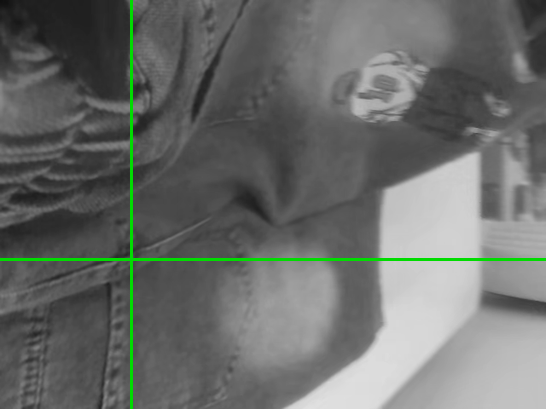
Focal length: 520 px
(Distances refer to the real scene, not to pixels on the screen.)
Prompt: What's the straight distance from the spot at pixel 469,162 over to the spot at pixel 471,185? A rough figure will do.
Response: I get 0.04 m.

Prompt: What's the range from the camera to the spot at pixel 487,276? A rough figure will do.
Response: About 0.98 m.

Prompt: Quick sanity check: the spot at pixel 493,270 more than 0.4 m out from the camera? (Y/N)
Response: Y.

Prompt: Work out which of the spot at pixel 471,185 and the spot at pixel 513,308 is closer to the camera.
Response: The spot at pixel 471,185 sits closer.

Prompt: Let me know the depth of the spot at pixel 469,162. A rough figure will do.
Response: Roughly 0.80 m.

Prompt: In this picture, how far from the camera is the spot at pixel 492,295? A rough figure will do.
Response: It's roughly 1.00 m from the lens.

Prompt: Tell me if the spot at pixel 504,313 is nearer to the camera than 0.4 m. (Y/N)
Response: N.

